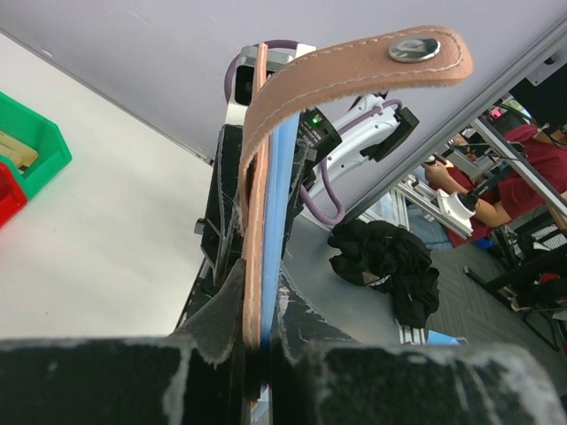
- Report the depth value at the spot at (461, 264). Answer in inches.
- Around 137.0 inches.
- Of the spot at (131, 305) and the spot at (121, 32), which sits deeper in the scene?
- The spot at (121, 32).
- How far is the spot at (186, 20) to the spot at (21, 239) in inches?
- Around 20.6 inches.
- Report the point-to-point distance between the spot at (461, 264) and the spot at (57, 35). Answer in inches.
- Around 137.1 inches.
